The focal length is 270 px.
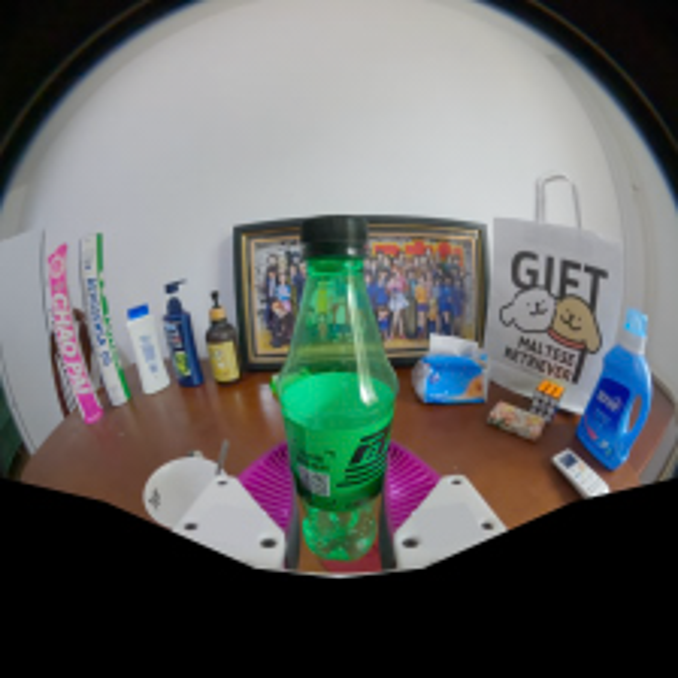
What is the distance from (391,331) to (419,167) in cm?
43.3

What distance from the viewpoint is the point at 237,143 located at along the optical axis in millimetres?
519

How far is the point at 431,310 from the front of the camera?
1.977ft

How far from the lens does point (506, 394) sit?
0.462 meters

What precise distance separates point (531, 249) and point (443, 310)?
0.878 ft

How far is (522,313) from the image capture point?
434 mm

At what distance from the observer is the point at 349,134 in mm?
525

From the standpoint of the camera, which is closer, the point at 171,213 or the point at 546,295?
the point at 546,295

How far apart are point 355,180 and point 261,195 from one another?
23.6 cm

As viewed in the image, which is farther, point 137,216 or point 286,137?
point 137,216

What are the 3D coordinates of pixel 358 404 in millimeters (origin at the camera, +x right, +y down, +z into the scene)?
(7, 24, 94)

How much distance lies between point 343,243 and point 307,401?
59mm

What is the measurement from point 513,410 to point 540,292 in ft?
0.749

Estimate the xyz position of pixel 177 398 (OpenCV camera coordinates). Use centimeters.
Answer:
(-36.3, 13.4, 50.0)

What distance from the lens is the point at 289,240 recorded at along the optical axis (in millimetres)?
578

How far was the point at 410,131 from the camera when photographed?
51.8cm

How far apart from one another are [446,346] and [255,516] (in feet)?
1.457

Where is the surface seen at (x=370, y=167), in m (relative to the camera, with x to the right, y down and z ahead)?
(0.078, -0.423, 0.557)

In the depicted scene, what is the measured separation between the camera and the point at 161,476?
0.631 feet

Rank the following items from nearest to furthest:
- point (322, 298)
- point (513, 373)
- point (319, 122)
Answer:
point (322, 298) < point (513, 373) < point (319, 122)

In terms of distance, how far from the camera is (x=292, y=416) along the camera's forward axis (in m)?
0.099

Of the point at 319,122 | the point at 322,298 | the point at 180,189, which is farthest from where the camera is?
the point at 180,189

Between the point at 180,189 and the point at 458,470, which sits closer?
the point at 458,470
